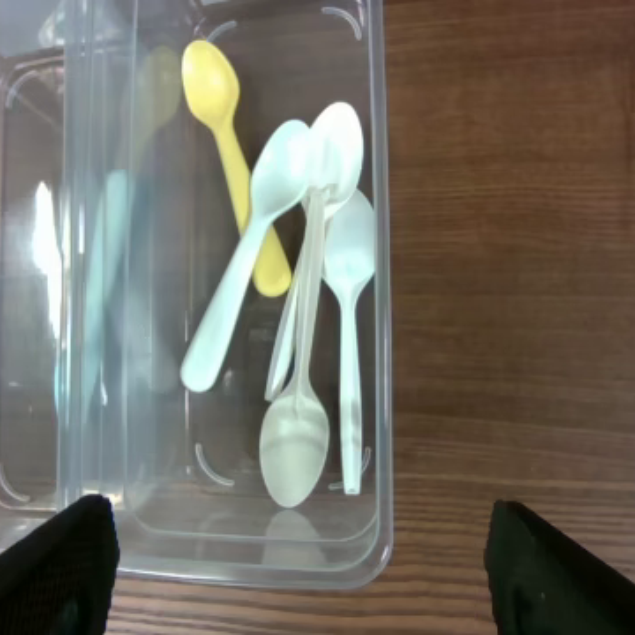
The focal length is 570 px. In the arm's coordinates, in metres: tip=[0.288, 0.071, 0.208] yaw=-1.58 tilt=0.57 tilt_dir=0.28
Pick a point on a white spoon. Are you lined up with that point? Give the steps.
White spoon: pixel (283, 168)
Spot straight below the gripper: (374, 429)
Gap right in the image ≈ -0.046 m
Gap up in the image ≈ 0.141 m
Image right, in the arm's axes = (cos(yaw), sin(yaw)) = (cos(-1.58), sin(-1.58)) = (-0.009, -1.000)
Image up, in the arm's axes = (-sin(yaw), cos(yaw)) = (1.000, -0.009)
Move = gap right · image right + gap up · image up = -0.046 · (-0.009, -1.000) + 0.141 · (1.000, -0.009) = (0.141, 0.045) m
New position = tip + move = (0.288, 0.071) + (0.141, 0.045) = (0.429, 0.116) m
Distance to move = √(0.141² + 0.045²) = 0.148 m
Lined up (within 0.02 m)? 0.148 ≥ 0.02, so no
